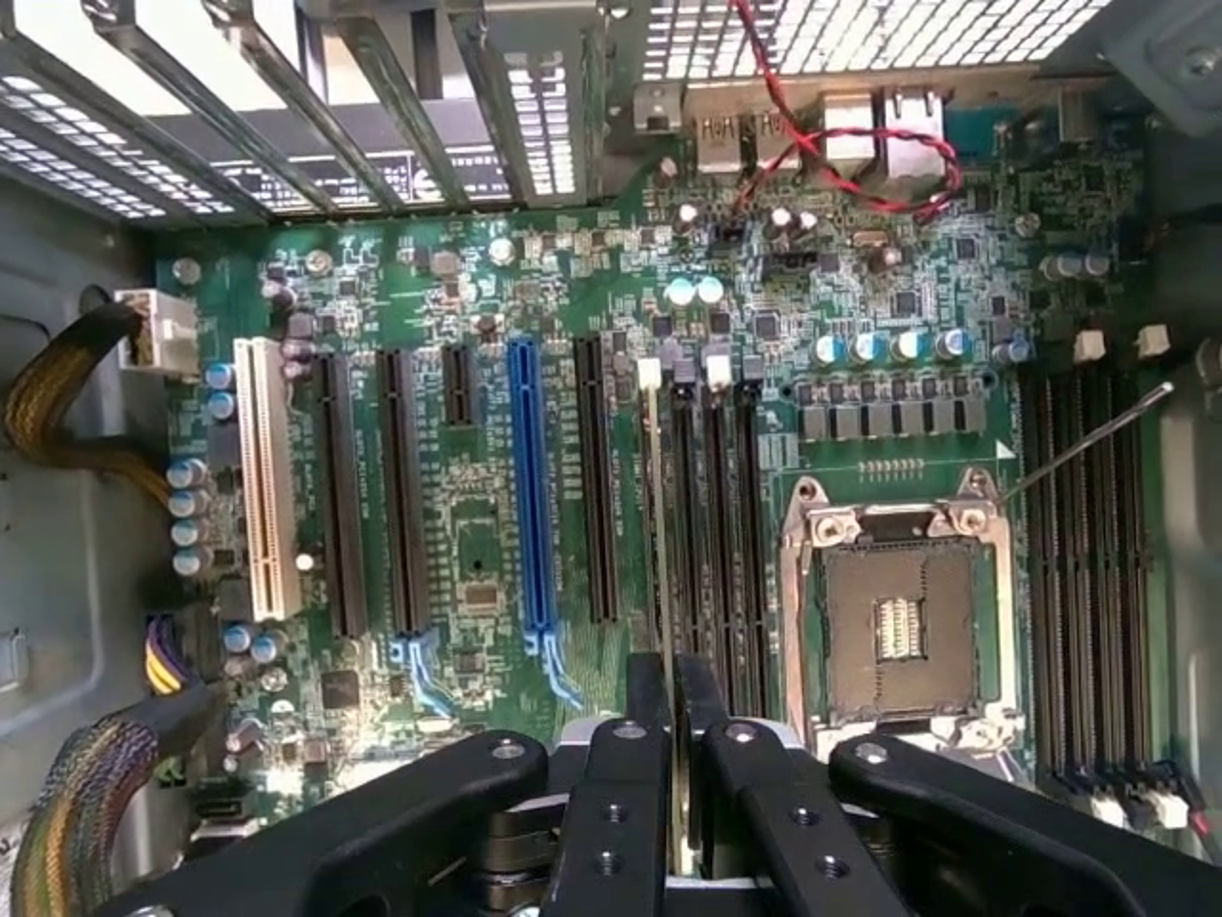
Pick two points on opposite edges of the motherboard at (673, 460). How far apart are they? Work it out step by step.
Physical size: about 27.4 cm
Opposite edges: (173, 498), (1023, 435)
Apparent size = sqrt((1023 - 173)^2 + (498 - 435)^2) = 852 px
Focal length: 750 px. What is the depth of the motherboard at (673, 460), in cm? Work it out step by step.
Distance = focal length * physical size / apparent size = 750 * 27.4 / 852 = 24.1 cm
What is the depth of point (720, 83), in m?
0.207
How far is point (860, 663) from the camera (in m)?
0.246
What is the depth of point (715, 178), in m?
0.236
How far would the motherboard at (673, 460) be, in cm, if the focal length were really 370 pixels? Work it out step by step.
Distance = focal length * physical size / apparent size = 370 * 27.4 / 852 = 11.9 cm
